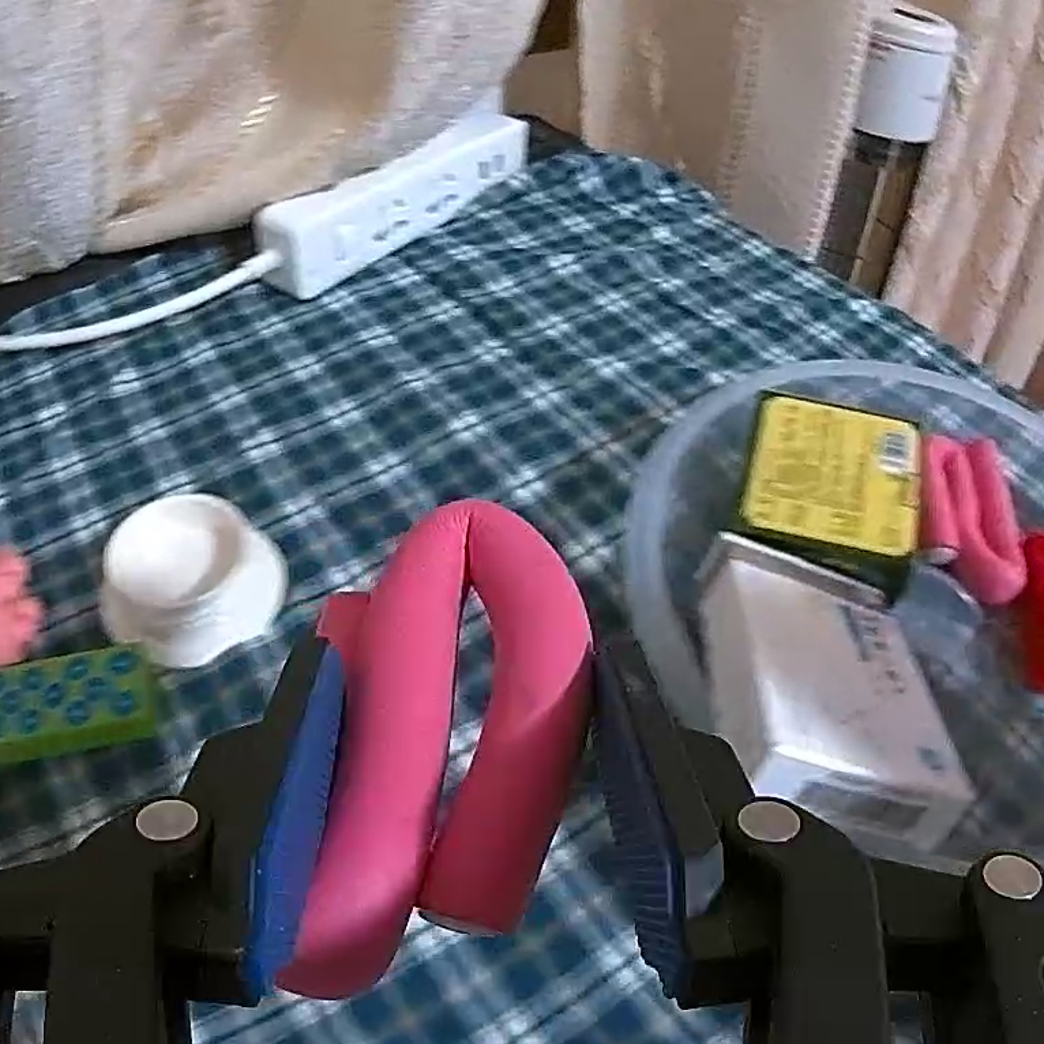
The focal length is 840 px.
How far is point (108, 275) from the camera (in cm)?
42.7
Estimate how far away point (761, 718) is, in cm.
17.8
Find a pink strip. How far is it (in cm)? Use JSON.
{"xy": [470, 874], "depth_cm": 9.4}
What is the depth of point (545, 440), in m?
0.332
